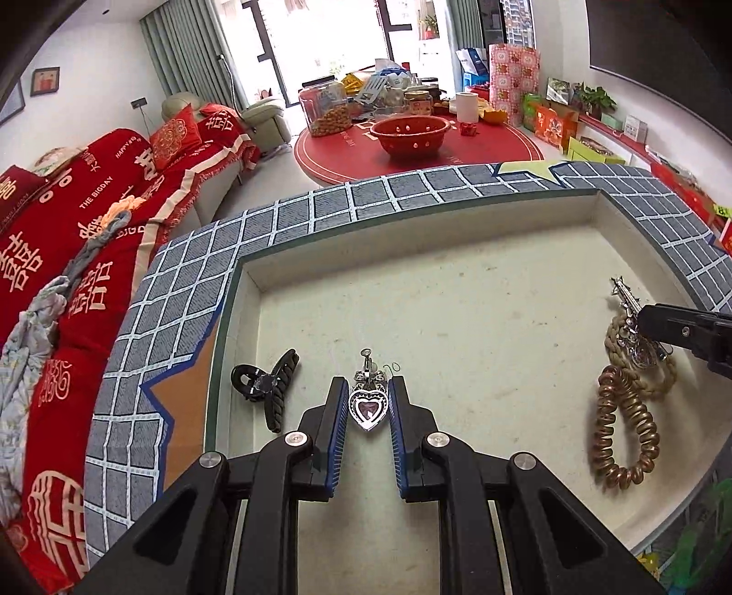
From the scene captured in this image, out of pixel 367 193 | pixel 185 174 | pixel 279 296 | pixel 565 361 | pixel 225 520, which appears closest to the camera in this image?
pixel 225 520

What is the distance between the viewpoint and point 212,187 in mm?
1217

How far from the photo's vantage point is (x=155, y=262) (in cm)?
27.1

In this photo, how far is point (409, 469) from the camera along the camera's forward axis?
6.8 centimetres

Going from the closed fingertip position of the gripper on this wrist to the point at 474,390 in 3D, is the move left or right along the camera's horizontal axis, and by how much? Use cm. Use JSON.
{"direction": "right", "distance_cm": 5.0}

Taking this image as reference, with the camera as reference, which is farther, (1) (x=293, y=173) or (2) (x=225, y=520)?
(1) (x=293, y=173)

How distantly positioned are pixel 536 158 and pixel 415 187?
49.3cm

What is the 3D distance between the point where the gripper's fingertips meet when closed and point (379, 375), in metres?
0.010

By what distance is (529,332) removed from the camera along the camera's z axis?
0.137 m

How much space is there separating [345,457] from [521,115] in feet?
8.690

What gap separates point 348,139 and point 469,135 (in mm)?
350

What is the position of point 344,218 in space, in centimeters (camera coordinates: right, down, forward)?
(-2.2, -8.4, 23.8)

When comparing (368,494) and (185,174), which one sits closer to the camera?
(368,494)

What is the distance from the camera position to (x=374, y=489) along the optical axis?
106 mm

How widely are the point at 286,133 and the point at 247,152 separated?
409mm

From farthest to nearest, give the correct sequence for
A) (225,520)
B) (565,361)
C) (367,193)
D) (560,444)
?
(367,193), (565,361), (560,444), (225,520)

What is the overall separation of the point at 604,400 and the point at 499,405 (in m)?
0.052

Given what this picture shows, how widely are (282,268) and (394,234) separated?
0.077m

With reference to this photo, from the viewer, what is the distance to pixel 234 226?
274mm

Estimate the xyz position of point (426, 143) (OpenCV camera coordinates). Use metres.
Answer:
(0.119, -0.353, 0.503)

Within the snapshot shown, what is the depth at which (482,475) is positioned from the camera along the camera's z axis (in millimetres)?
62

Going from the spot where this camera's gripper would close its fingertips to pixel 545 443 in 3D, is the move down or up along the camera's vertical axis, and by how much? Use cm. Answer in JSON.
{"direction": "down", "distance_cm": 2.5}

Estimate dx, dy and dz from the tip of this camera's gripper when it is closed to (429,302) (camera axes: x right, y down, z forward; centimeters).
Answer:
(3.5, -4.1, 3.1)

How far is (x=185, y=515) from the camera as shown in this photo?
0.045m

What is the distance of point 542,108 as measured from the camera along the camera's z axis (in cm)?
138.6

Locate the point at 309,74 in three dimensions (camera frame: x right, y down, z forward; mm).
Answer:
(-878, -3532, 2998)

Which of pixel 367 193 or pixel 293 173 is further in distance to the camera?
pixel 293 173
